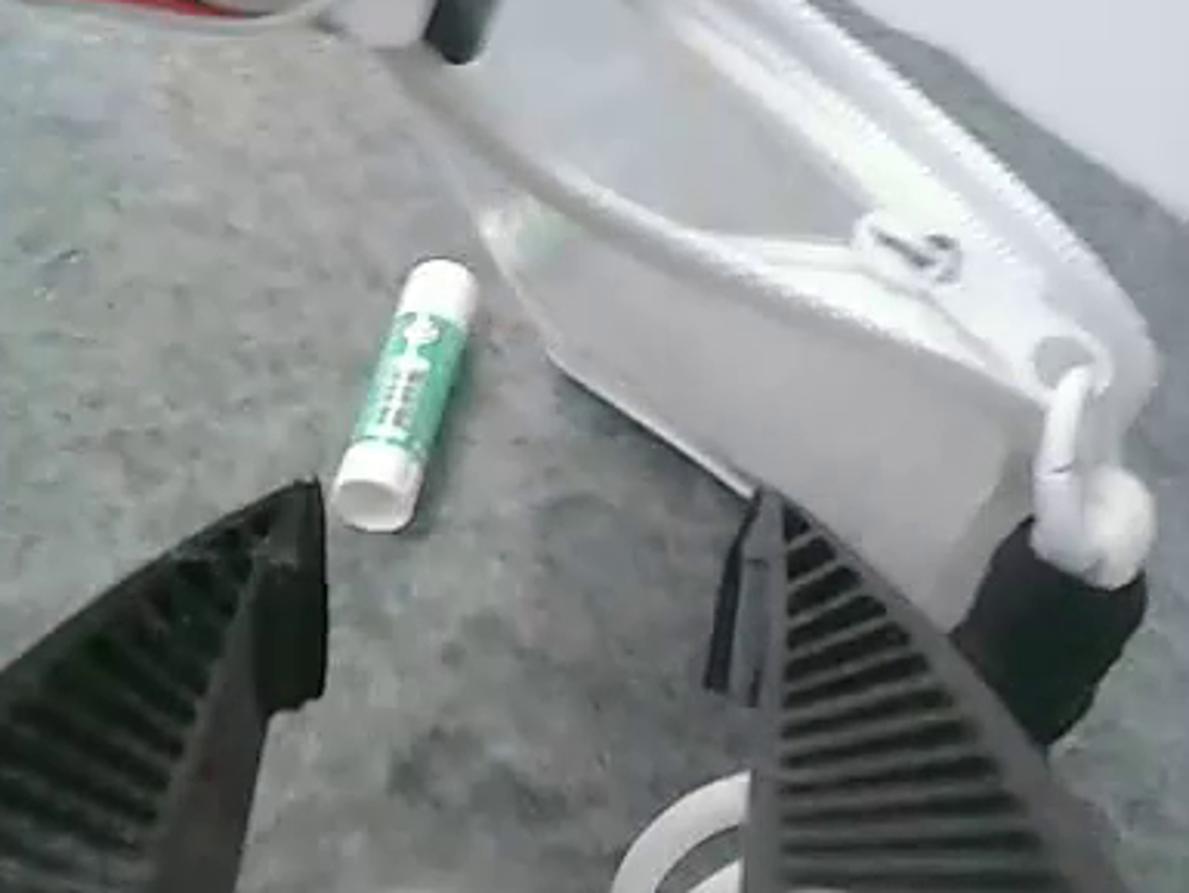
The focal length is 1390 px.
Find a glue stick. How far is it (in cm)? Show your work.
Position in the image: (409, 387)
Opposite edges: (368, 382), (447, 410)
Apparent span = √((447 - 368)² + (410 - 382)²) = 84 px
Real span ≈ 2.2 cm
Distance = focal length × real span / apparent span = 1390 × 2.2 / 84 = 36.4 cm
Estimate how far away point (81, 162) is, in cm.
43.5
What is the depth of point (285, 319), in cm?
40.0
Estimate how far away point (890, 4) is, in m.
0.630
